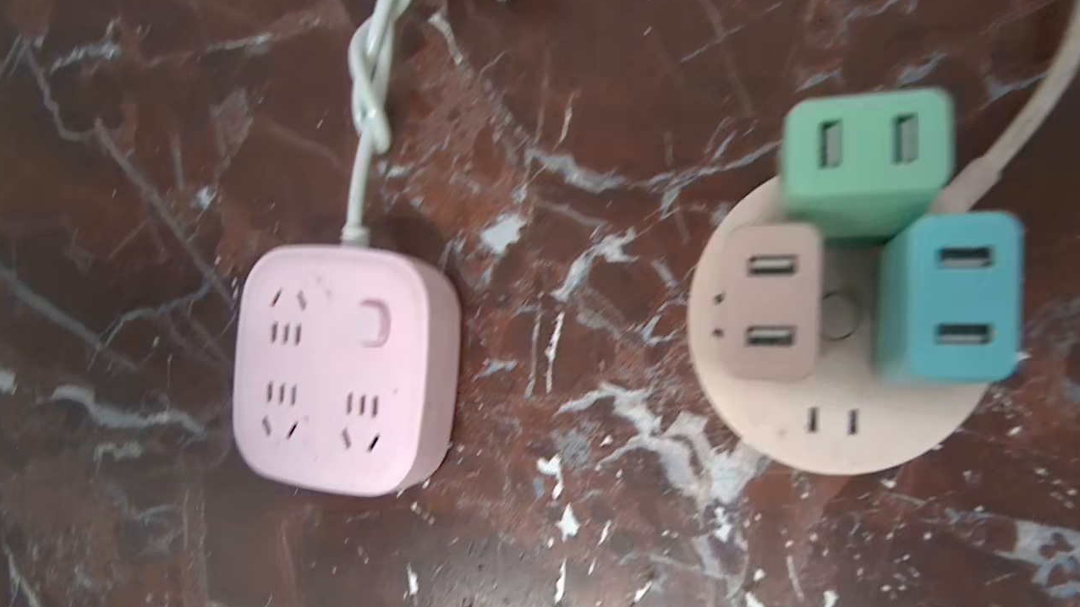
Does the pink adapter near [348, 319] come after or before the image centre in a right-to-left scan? after
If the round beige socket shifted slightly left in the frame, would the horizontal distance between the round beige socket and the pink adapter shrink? yes
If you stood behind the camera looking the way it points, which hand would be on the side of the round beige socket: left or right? right
